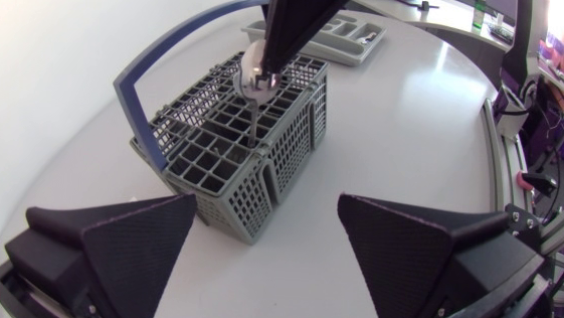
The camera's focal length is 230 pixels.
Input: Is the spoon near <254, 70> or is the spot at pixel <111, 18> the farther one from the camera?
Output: spot at pixel <111, 18>
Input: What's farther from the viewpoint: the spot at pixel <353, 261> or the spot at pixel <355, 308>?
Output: spot at pixel <353, 261>
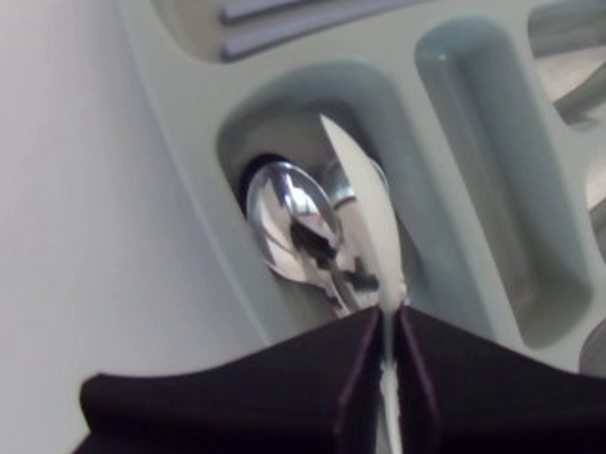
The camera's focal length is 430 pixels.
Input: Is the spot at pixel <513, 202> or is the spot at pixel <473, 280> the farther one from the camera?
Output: spot at pixel <513, 202>
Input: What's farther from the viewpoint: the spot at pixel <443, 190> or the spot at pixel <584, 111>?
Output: spot at pixel <584, 111>
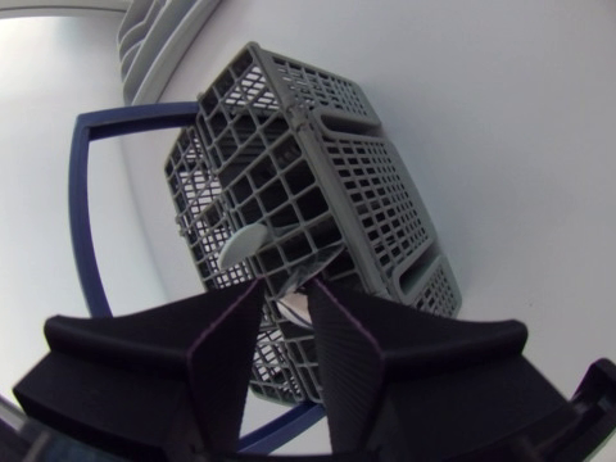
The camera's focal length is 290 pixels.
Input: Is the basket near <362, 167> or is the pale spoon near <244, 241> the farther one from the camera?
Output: basket
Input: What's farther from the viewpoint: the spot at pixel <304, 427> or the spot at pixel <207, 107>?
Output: spot at pixel <207, 107>
